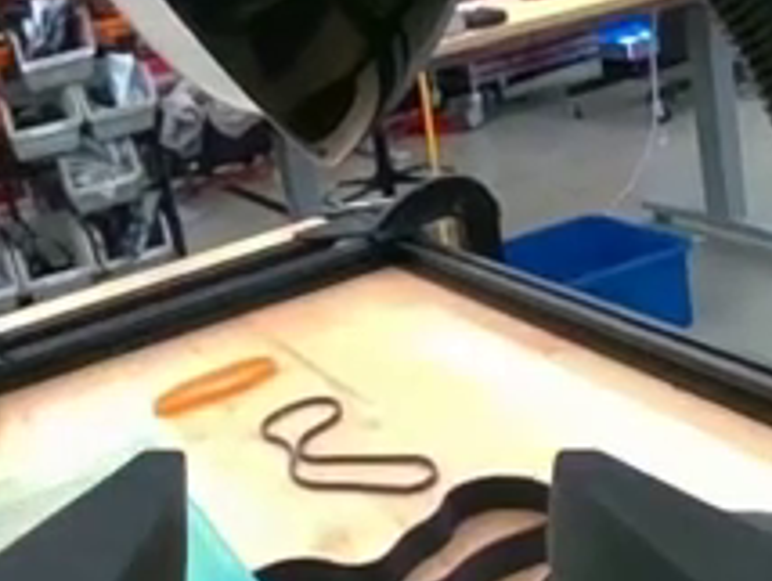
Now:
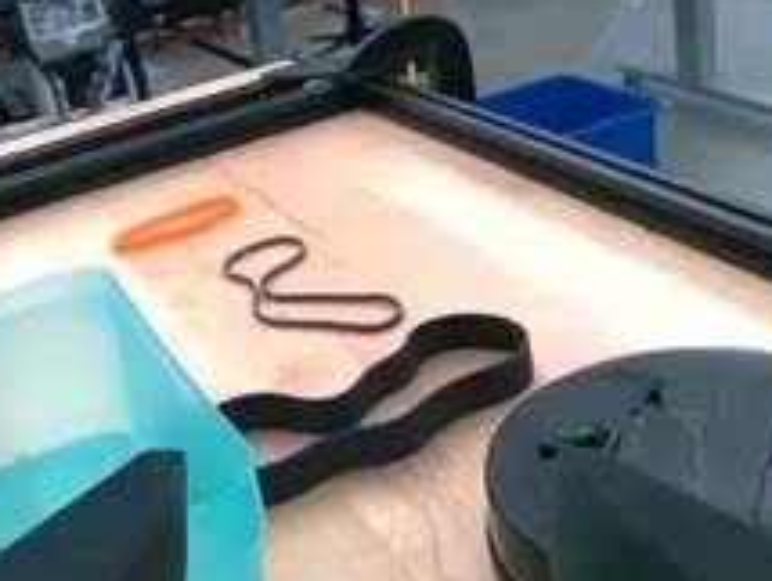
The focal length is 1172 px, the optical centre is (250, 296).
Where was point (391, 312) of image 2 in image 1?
[426, 473]
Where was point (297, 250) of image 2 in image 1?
[333, 411]
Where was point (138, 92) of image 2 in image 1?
[174, 241]
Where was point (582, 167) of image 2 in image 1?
[608, 326]
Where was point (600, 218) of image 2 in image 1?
[629, 375]
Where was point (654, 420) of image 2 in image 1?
out of view
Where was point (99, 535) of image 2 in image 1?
on the gripper
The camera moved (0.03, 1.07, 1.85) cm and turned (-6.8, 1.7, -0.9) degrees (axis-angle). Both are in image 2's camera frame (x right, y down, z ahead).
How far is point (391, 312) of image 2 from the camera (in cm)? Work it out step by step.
In image 1: (426, 473)
Lens distortion: small
Corrected for the turn = (426, 473) rotated by (6.8, -1.7, 0.9) degrees = (387, 335)
Parallax in y = 335 - 312 = 23 px
Pixels from centre = 335 - 296 = 39 px
Depth = (focal length * move down - pixels from centre * move ahead) / parallax = (1172 * 1.07 - 39 * 1.85) / 23 = (1254.04 - 72.15) / 23 = 1181.89 / 23 = 51.4 cm
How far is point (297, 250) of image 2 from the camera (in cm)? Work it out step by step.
In image 1: (333, 411)
Lens distortion: small
Corrected for the turn = (333, 411) rotated by (6.8, -1.7, 0.9) degrees = (297, 272)
Parallax in y = 272 - 250 = 22 px
Pixels from centre = 272 - 296 = -24 px
Depth = (focal length * move down - pixels from centre * move ahead) / parallax = (1172 * 1.07 - (-24) * 1.85) / 22 = (1254.04 - (-44.4)) / 22 = 1298.44 / 22 = 59.0 cm
